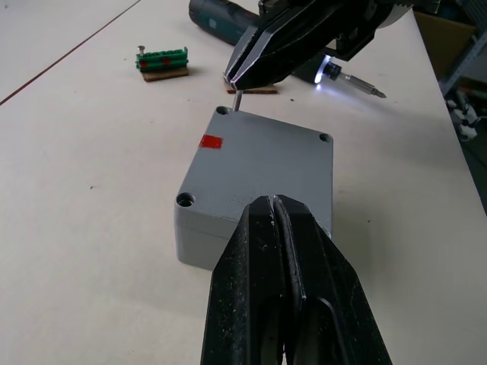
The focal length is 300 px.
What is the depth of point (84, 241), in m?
0.17
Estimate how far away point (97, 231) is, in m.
0.17
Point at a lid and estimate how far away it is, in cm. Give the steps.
Location: (259, 160)
Edges: (191, 163), (331, 199)
Span in pixels = sqrt((331 - 191)^2 + (199 - 163)^2) = 145 px
Physical span ≈ 6.8 cm
Depth = focal length * physical span / span in pixels = 300 * 6.8 / 145 = 14.1 cm
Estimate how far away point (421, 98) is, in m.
0.33
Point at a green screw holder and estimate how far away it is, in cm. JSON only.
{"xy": [161, 61], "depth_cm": 27.0}
